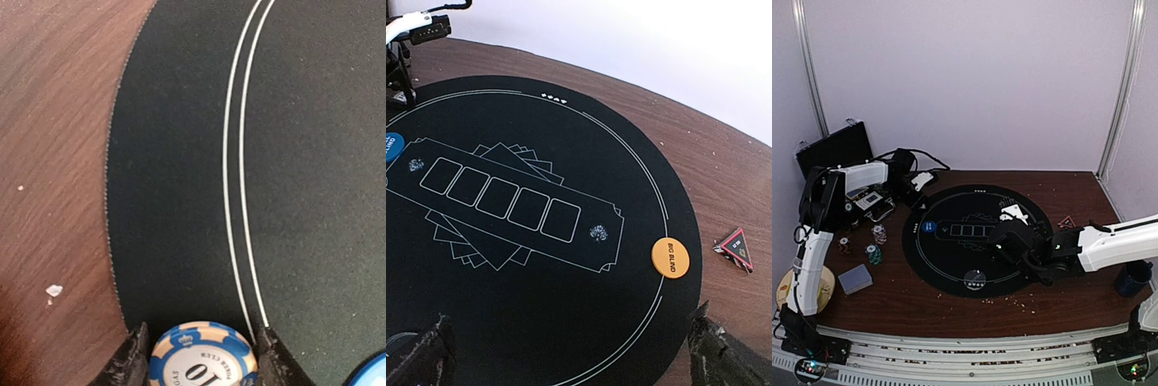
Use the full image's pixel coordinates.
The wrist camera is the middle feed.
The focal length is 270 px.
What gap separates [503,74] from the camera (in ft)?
1.381

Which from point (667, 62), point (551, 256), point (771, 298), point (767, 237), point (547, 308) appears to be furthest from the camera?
point (667, 62)

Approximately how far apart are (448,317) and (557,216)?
0.148m

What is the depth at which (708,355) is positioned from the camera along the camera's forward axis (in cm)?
7.7

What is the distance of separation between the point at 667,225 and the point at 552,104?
241 millimetres

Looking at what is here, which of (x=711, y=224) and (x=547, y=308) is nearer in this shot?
(x=547, y=308)

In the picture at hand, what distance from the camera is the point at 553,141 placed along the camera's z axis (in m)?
0.348

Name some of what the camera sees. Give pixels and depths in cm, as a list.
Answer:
- orange big-blind button (670, 257): 28.8 cm

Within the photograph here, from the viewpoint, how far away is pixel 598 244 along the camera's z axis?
278 millimetres

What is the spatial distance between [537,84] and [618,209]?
0.830 ft

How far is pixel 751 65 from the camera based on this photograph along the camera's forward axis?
424 mm

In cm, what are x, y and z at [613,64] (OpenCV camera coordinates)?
(7.0, -24.9, 49.0)

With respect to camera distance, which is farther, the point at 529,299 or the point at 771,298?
the point at 771,298

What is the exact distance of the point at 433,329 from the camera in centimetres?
7.7

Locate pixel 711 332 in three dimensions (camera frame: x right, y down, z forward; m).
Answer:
(0.045, 0.047, 0.077)

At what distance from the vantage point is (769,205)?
40.5 cm

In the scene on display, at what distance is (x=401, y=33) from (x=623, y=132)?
33.8cm

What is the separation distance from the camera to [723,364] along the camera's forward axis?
0.219 feet
